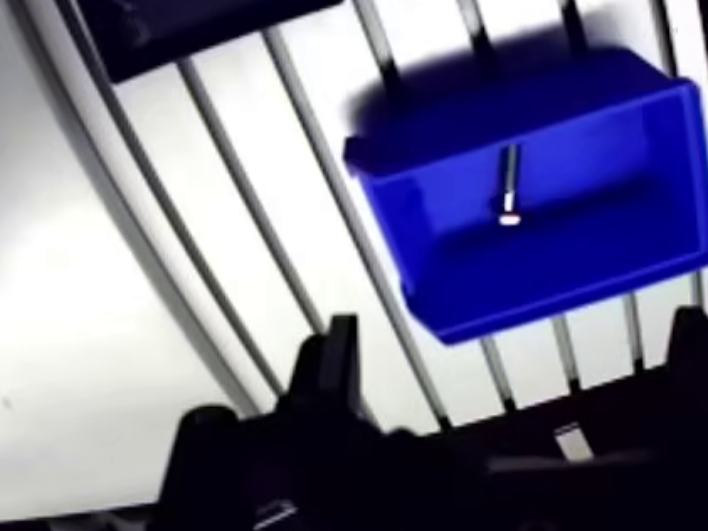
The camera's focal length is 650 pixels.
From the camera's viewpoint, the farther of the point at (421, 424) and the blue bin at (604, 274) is the point at (421, 424).
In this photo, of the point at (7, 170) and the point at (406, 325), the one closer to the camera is the point at (7, 170).
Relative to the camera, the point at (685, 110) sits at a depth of 25.8 centimetres.
